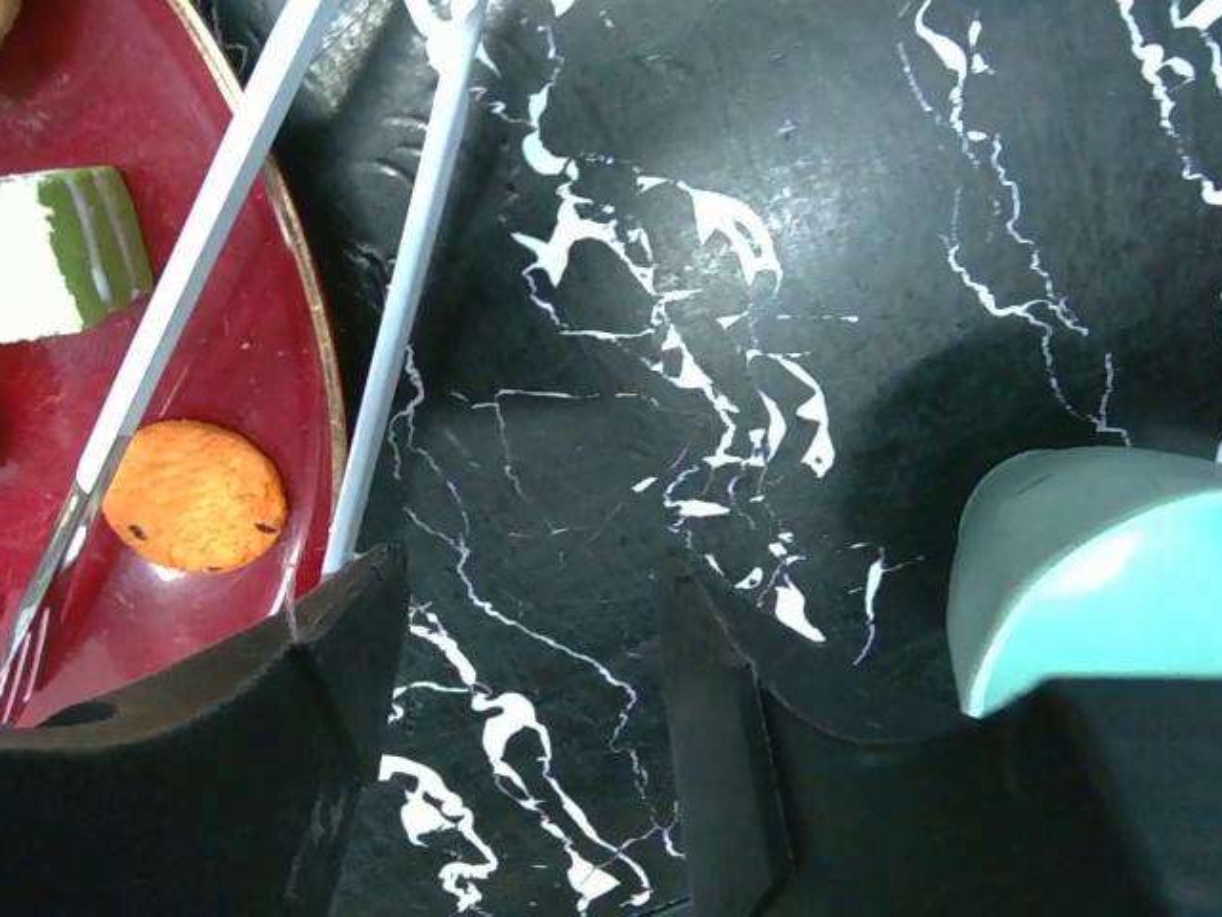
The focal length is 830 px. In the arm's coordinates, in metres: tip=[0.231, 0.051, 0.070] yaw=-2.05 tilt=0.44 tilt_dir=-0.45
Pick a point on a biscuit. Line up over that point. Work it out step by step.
Biscuit: pixel (195, 507)
Where the gripper would land: (538, 435)
Gap right in the picture ≈ -0.082 m
Gap up in the picture ≈ -0.013 m
Picture right, in the arm's axes = (cos(yaw), sin(yaw)) = (cos(-2.05), sin(-2.05)) = (-0.461, -0.887)
Picture up, in the arm's axes = (-sin(yaw), cos(yaw)) = (0.887, -0.461)
Move = gap right · picture right + gap up · picture up = -0.082 · (-0.461, -0.887) + (-0.013) · (0.887, -0.461) = (0.026, 0.079) m
Goal = tip + move = (0.231, 0.051) + (0.026, 0.079) = (0.257, 0.130) m
Length of the move = √(0.026² + 0.079²) = 0.083 m
Lined up before moving (within 0.02 m)? 0.083 ≥ 0.02, so no
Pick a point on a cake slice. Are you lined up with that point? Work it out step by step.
Cake slice: pixel (14, 253)
Where the gripper would land: (538, 435)
Gap right in the picture ≈ -0.089 m
Gap up in the picture ≈ 0.053 m
Picture right, in the arm's axes = (cos(yaw), sin(yaw)) = (cos(-2.05), sin(-2.05)) = (-0.461, -0.887)
Picture up, in the arm's axes = (-sin(yaw), cos(yaw)) = (0.887, -0.461)
Move = gap right · picture right + gap up · picture up = -0.089 · (-0.461, -0.887) + 0.053 · (0.887, -0.461) = (0.088, 0.055) m
Goal = tip + move = (0.231, 0.051) + (0.088, 0.055) = (0.319, 0.106) m
Length of the move = √(0.088² + 0.055²) = 0.104 m
Lined up (within 0.02 m)? 0.104 ≥ 0.02, so no
